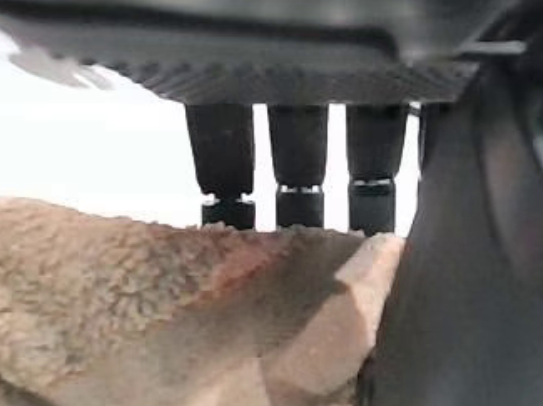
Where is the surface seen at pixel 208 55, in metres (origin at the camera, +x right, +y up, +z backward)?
(-0.008, 0.018, -0.065)

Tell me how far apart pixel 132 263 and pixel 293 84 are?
2.17 inches

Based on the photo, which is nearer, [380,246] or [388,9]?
[388,9]

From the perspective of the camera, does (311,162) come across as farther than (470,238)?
Yes

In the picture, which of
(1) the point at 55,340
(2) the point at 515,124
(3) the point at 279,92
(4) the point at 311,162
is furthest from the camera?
(4) the point at 311,162

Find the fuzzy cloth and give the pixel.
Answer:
(71, 395)

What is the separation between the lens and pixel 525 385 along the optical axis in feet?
0.188

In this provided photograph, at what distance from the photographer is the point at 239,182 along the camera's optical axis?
14.7 cm

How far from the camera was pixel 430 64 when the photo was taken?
0.204 ft

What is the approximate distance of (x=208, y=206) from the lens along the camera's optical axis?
15.1cm

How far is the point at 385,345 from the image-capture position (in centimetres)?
7.7

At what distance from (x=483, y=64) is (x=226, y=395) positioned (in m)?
0.091

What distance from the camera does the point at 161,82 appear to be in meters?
0.083

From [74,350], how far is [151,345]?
16 mm

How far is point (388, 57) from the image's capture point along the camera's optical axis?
0.198 feet

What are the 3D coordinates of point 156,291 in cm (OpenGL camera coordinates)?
(-2.4, -1.9, -11.2)

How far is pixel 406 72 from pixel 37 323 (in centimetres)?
9.1

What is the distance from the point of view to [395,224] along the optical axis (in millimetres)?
150
